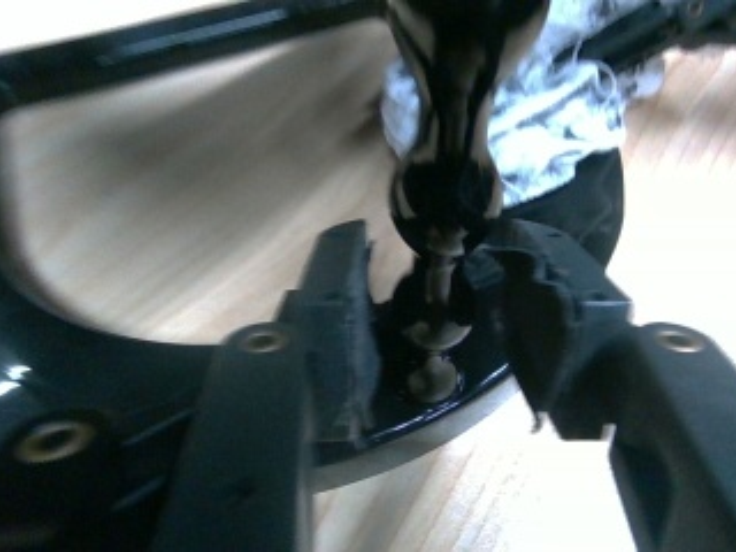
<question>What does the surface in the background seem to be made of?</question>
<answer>It seems to be made of light-coloured wood.</answer>
<question>Please give distance of the black beaded post near (447, 194) from the point at (127, 518). Answer in mm. Number only.</question>
<answer>63</answer>
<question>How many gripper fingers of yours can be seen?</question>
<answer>Two fingers.</answer>
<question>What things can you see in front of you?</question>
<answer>I can see a glossy black stand with a rounded post, a crumpled pale cloth, a wooden surface and my dark gripper fingers.</answer>
